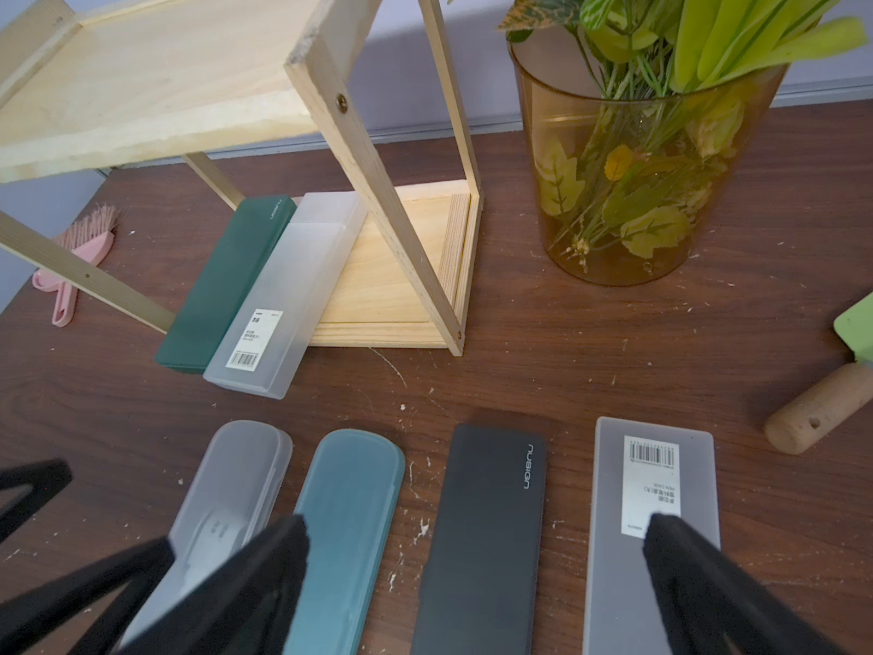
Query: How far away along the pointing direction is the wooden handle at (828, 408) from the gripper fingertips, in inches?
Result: 5 in.
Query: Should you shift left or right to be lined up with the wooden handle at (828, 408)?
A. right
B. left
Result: A. right
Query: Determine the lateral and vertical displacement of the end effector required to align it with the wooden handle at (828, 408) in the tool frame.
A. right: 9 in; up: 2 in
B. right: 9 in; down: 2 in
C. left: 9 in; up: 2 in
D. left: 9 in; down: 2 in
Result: B. right: 9 in; down: 2 in
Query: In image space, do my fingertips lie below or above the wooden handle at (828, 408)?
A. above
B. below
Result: B. below
